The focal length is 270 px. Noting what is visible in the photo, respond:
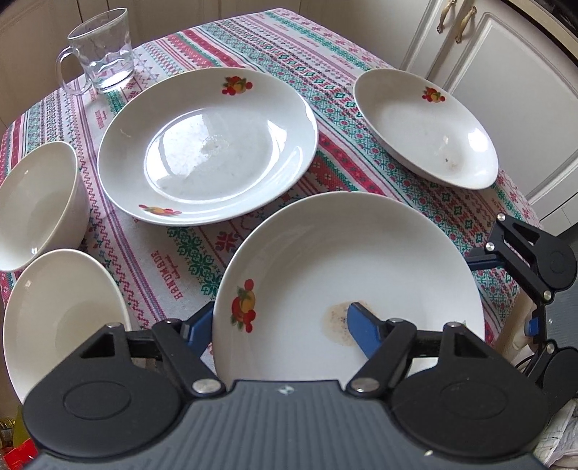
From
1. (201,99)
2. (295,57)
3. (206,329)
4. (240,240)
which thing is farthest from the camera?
(295,57)

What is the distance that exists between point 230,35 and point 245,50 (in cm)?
6.4

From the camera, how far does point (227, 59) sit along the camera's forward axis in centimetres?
28.3

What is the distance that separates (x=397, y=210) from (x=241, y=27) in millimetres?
399

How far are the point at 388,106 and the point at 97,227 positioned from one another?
320 mm

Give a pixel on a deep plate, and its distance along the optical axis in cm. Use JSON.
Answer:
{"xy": [426, 126], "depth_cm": 26.4}

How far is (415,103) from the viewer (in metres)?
0.276

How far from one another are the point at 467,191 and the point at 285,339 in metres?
0.242

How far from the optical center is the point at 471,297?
0.148 metres

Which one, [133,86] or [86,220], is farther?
[133,86]

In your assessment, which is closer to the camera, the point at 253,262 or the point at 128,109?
the point at 253,262

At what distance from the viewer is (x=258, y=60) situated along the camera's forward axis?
28.9cm

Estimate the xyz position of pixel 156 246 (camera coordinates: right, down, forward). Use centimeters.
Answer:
(-9.5, 0.2, 18.1)

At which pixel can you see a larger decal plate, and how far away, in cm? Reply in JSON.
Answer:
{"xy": [205, 144], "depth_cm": 22.1}

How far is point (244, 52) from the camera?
29.5cm

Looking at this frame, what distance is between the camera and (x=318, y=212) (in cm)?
16.4

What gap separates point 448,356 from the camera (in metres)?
0.070

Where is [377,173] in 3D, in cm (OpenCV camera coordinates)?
(8.3, -6.4, 23.0)

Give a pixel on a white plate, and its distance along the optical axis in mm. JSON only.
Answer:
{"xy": [346, 253], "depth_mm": 172}

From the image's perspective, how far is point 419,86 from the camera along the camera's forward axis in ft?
0.885

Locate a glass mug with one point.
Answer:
[101, 50]
